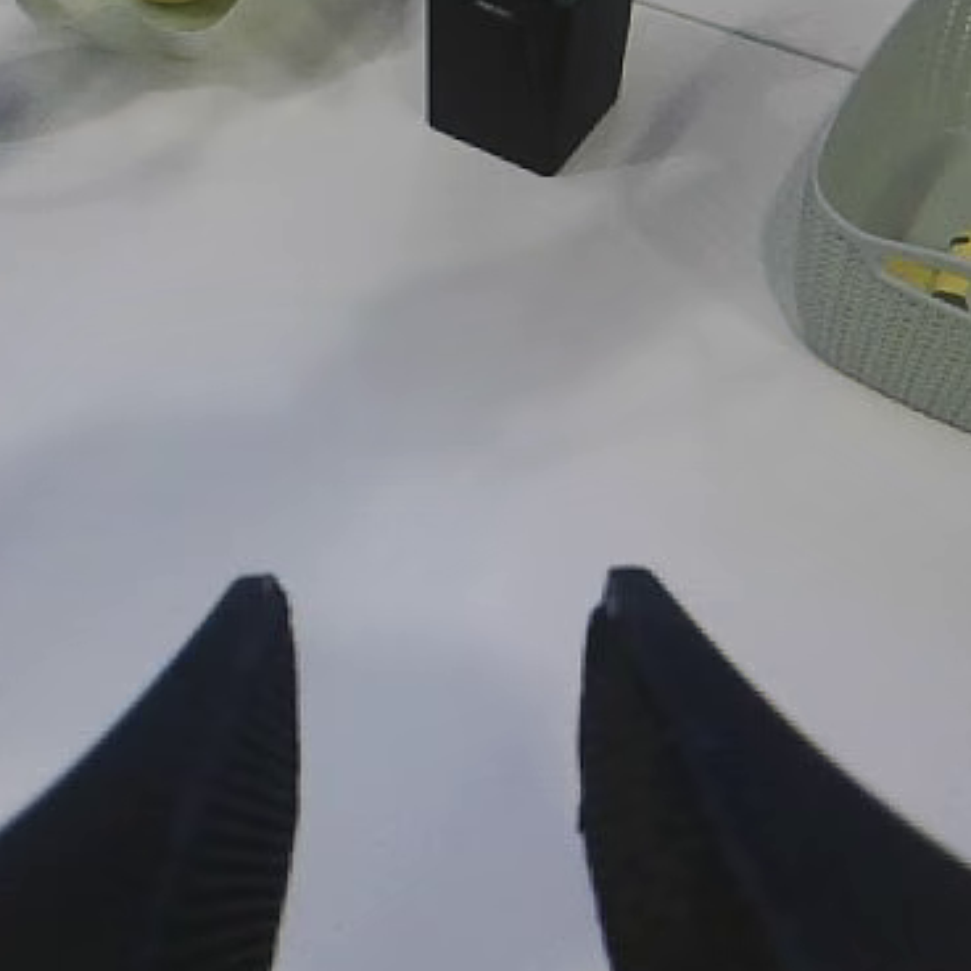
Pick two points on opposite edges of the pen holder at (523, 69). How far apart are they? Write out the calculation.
Physical span ≈ 9.6 cm
Edge pixels: (429, 9), (624, 43)
Span in pixels = √((624 − 429)² + (43 − 9)²) = 198 px
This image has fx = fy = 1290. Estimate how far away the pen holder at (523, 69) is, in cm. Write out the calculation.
Distance = focal length × physical span / span in pixels = 1290 × 9.6 / 198 = 62.5 cm
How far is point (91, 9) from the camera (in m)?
0.705
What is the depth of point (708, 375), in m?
0.551
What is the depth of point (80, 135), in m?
0.651
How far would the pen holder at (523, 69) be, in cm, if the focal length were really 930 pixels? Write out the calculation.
Distance = focal length × physical span / span in pixels = 930 × 9.6 / 198 = 45.1 cm
